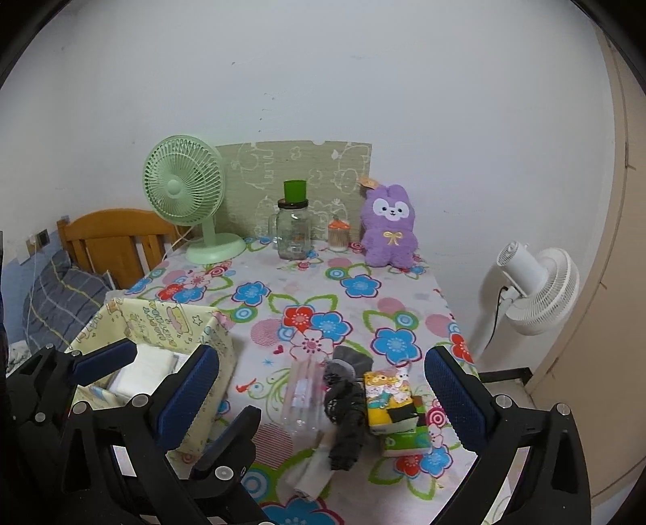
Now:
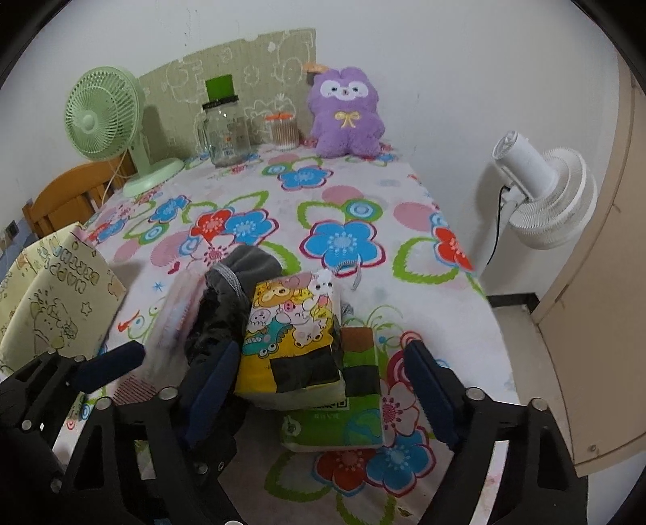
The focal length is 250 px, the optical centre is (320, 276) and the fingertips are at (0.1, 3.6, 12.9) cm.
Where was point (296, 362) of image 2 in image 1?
[397, 410]
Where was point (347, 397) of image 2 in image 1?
[415, 427]
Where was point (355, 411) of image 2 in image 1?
[418, 433]
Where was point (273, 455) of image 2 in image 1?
[371, 463]
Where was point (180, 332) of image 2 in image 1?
[312, 398]
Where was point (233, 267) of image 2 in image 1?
[346, 361]
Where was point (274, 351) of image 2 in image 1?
[387, 406]
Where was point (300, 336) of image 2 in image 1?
[397, 399]
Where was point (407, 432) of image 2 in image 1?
[438, 447]
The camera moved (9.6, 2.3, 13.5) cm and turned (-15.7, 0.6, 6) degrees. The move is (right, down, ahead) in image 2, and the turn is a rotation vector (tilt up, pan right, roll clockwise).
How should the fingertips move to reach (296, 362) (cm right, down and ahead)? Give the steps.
Same point in image 1: (397, 410)
Lens distortion: too large to triangulate
Estimated depth ≈ 10.6 cm
Right of the camera ≈ -1.1 cm
Down from the camera ≈ 3.8 cm
From the fingertips = (right, down, depth) − fingertips = (-1.1, 3.8, 10.6) − (0.1, 3.6, 12.9) = (-1.2, 0.2, -2.3) cm
Between the fingers? yes
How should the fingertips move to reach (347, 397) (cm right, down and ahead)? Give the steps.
Same point in image 1: (415, 427)
Lens distortion: too large to triangulate
Estimated depth ≈ 11.4 cm
Right of the camera ≈ 1.3 cm
Down from the camera ≈ 6.1 cm
From the fingertips = (right, down, depth) − fingertips = (1.3, 6.1, 11.4) − (0.1, 3.6, 12.9) = (1.2, 2.5, -1.5) cm
Between the fingers? no
